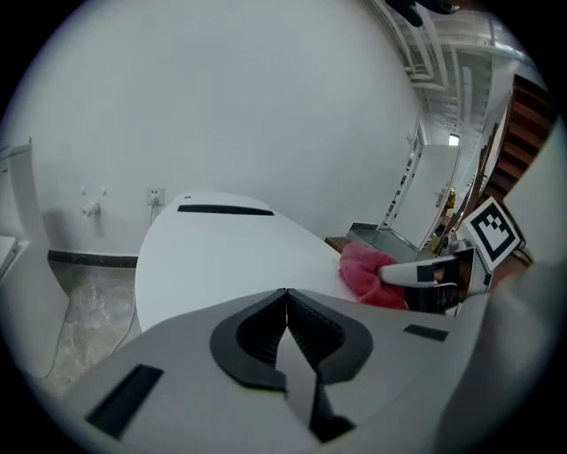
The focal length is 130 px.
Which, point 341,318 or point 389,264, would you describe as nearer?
point 341,318

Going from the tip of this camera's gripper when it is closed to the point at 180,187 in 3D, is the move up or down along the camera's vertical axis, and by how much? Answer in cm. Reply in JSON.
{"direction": "up", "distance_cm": 22.4}

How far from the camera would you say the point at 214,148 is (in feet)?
1.641

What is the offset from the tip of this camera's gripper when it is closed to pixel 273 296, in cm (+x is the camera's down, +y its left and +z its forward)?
(0.0, 1.7, -1.7)

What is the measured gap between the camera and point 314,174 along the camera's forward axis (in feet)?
2.703

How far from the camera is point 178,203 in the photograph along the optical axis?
32.4 cm

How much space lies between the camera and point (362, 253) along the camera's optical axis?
0.590 feet

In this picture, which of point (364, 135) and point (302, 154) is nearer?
point (302, 154)

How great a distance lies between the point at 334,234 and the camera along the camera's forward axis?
4.223 ft

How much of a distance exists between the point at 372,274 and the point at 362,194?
4.259 ft

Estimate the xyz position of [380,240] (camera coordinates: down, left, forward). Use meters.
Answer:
(0.198, -1.238, 1.523)

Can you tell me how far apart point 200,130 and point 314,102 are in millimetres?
610

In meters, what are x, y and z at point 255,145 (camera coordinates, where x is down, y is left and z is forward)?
(-0.384, 0.143, 0.580)

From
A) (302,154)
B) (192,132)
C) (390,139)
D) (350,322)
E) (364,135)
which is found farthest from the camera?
(390,139)

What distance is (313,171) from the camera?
80.8 cm

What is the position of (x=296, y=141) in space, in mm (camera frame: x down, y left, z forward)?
(-461, -60, 660)

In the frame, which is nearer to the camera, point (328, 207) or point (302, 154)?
point (302, 154)

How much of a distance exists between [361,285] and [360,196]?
1.266m

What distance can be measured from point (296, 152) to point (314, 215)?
18.78 inches

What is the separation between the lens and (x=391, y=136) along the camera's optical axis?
40.97 inches

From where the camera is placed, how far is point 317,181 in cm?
86.4

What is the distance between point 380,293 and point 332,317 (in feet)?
0.417

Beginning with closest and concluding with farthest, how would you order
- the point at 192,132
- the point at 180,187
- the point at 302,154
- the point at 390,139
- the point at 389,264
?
1. the point at 389,264
2. the point at 192,132
3. the point at 180,187
4. the point at 302,154
5. the point at 390,139

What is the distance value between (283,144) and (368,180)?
3.252 ft

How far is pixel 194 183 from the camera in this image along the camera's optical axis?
0.524 metres

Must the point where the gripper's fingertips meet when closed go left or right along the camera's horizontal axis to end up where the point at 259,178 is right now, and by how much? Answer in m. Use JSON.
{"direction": "left", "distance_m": 0.145}

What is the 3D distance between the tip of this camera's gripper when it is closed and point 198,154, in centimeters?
64.2
